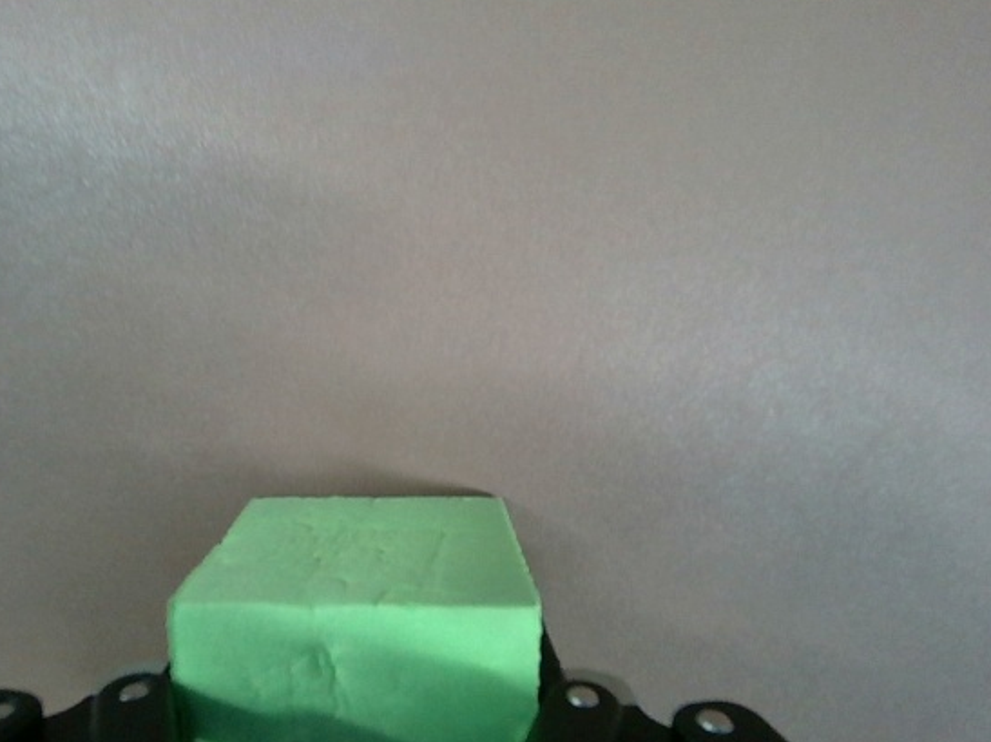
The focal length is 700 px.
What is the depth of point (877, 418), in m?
0.165
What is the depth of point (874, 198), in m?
0.159
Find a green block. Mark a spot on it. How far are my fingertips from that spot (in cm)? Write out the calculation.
Where the fingertips would meet: pixel (376, 651), depth ≈ 16.4 cm
Green block: pixel (355, 636), depth ≈ 10.7 cm
Ahead = object depth - fingertip depth = 10.7 - 16.4 = -5.7 cm
Right of the fingertips ≈ 0.1 cm
Down from the fingertips ≈ -2.4 cm
Distance = sqrt(ahead^2 + right^2 + down^2) = sqrt((-5.7)^2 + 0.1^2 + (-2.4)^2) = 6.2 cm
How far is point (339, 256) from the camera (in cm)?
16.2
